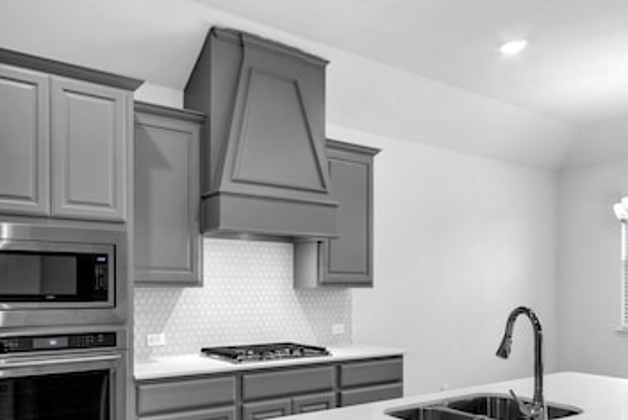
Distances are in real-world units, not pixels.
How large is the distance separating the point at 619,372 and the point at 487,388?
457 centimetres

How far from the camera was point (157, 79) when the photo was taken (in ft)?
13.0

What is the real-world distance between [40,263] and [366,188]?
2.59 m

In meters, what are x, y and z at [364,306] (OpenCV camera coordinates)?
(0.43, 0.84, 4.91)

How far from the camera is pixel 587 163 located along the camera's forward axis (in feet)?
21.6

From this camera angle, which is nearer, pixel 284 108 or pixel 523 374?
pixel 284 108

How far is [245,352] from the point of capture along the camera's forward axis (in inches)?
146

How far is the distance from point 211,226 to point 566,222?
15.7 ft

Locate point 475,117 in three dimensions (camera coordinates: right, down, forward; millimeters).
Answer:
(1492, -841, 5546)

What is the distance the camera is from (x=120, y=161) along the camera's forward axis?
10.1 ft

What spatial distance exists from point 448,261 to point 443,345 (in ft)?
2.70

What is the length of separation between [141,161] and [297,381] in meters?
1.66

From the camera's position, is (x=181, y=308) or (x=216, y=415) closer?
(x=216, y=415)

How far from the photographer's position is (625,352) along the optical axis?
240 inches

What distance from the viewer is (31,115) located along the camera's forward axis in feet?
9.20

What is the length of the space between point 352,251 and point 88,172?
7.08ft

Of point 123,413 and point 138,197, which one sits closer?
point 123,413

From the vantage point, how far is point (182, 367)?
324cm

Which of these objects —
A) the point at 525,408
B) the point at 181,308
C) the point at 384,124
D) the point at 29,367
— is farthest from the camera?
the point at 384,124

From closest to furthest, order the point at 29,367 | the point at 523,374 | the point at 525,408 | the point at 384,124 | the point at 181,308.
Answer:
the point at 525,408
the point at 29,367
the point at 181,308
the point at 384,124
the point at 523,374

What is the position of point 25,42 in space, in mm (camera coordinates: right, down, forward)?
(-1678, -964, 3413)

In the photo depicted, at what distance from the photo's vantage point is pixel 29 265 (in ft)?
8.90

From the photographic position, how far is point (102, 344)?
284 centimetres
